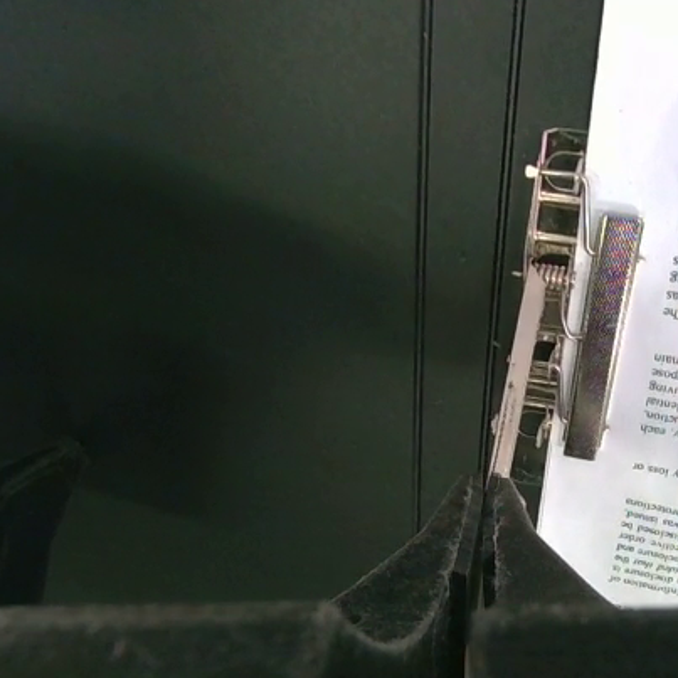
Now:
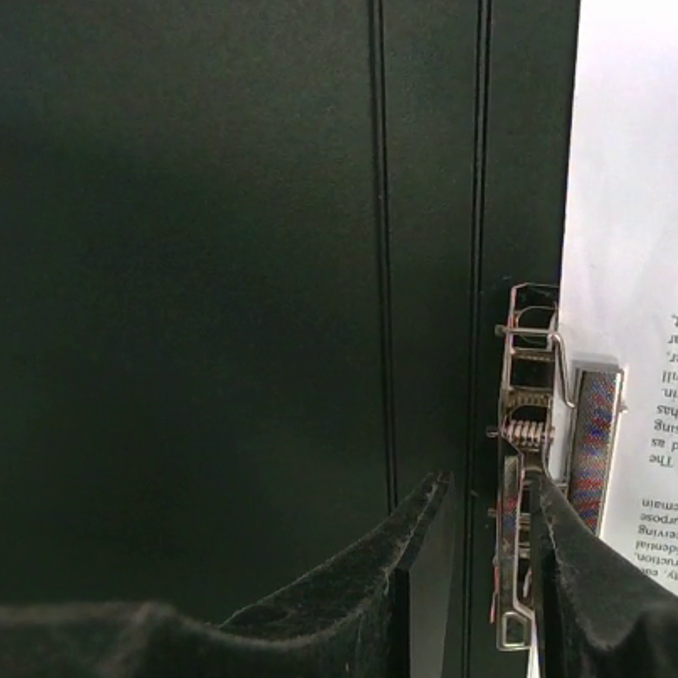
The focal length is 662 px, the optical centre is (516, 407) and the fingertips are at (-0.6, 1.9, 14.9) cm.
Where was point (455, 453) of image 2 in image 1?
[480, 301]
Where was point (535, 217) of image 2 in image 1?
[569, 61]
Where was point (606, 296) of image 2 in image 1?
[632, 143]
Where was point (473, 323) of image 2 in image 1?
[505, 167]
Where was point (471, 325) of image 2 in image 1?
[503, 169]
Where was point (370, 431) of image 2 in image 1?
[403, 274]
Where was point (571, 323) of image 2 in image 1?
[597, 170]
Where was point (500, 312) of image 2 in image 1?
[531, 154]
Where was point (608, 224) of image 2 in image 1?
[637, 68]
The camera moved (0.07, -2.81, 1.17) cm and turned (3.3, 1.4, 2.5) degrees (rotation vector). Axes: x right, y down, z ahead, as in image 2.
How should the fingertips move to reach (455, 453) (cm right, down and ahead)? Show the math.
In image 1: (480, 301)
Lens distortion: small
Without the rotation = (480, 301) rotated by (-3.3, -1.4, -2.5) degrees = (460, 342)
Disparity in y = 342 - 453 = -111 px
Pixels from centre = 342 - 407 = -65 px
Depth = (focal length · move down - pixels from centre · move ahead) / disparity = (662 · (-2.81) - (-65) · 1.17) / (-111) = (-1860.22 - (-76.05)) / (-111) = -1784.17 / (-111) = 16.1 cm
Right of the camera = (x - centre x) · depth / focal length = (455 - 516) · 16.1 / 662 = -1.5 cm
Down from the camera = (y - centre y) · depth / focal length = (453 - 407) · 16.1 / 662 = 1.1 cm
From the fingertips = (right, down, depth) - fingertips = (-1.5, 1.1, 16.1) - (-0.6, 1.9, 14.9) = (-0.9, -0.8, 1.2) cm
If I closed now, would that point be between the fingertips? maybe
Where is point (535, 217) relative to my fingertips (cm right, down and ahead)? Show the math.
In image 1: (569, 61)
Lens distortion: small
Without the rotation = (569, 61) rotated by (-3.3, -1.4, -2.5) degrees = (538, 107)
Disparity in y = 107 - 217 = -110 px
Pixels from centre = 107 - 407 = -300 px
Depth = (focal length · move down - pixels from centre · move ahead) / disparity = (662 · (-2.81) - (-300) · 1.17) / (-110) = (-1860.22 - (-351)) / (-110) = -1509.22 / (-110) = 13.7 cm
Right of the camera = (x - centre x) · depth / focal length = (535 - 516) · 13.7 / 662 = 0.4 cm
Down from the camera = (y - centre y) · depth / focal length = (217 - 407) · 13.7 / 662 = -3.9 cm
From the fingertips = (right, down, depth) - fingertips = (0.4, -3.9, 13.7) - (-0.6, 1.9, 14.9) = (1.0, -5.8, -1.2) cm
If I closed now, would that point be between the fingertips? no
